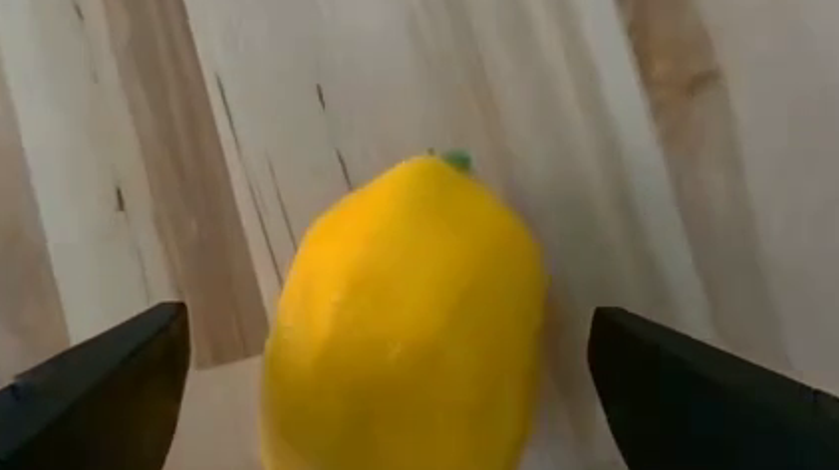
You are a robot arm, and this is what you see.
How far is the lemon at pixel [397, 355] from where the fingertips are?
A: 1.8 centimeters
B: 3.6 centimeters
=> A
